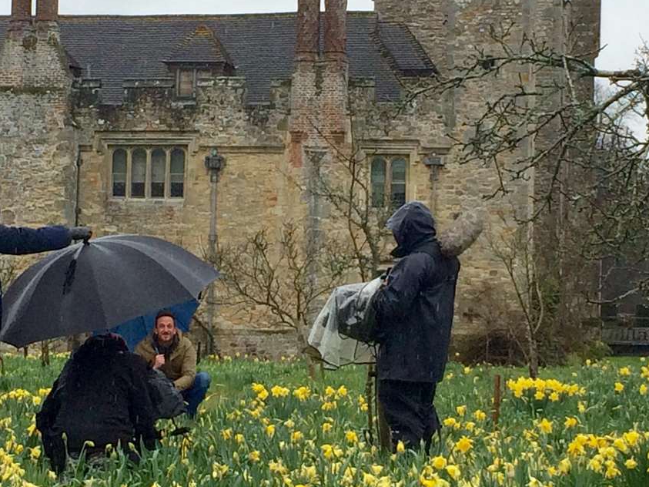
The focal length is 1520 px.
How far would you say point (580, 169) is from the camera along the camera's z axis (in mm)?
37593

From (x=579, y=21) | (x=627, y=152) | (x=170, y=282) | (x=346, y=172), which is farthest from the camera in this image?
(x=579, y=21)

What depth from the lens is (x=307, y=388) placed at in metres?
11.8

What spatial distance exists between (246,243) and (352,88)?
13.7ft

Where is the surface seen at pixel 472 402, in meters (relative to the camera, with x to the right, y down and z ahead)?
(1.18, 1.27, 12.25)

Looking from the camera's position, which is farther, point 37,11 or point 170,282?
point 37,11

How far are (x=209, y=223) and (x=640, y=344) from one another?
40.0ft

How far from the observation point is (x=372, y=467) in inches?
279

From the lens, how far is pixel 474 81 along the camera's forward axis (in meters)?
32.6

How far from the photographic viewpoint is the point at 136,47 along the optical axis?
37485mm

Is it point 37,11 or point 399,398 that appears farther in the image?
point 37,11

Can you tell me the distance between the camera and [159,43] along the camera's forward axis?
37.5m

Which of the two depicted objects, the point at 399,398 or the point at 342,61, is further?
the point at 342,61

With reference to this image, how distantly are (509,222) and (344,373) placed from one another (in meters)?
16.1

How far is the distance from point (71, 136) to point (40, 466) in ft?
89.2

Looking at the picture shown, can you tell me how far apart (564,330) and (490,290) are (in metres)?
1.89

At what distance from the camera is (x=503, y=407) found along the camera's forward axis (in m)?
11.5

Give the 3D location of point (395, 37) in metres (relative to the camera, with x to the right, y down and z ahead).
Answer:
(1.73, -5.02, 36.90)

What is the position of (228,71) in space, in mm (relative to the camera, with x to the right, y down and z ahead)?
(-2236, -4001, 35095)

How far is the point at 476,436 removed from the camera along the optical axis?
920cm

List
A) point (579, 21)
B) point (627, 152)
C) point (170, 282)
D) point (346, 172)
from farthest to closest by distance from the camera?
point (579, 21), point (346, 172), point (627, 152), point (170, 282)

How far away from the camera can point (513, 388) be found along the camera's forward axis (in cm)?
1133

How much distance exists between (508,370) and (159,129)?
1550cm
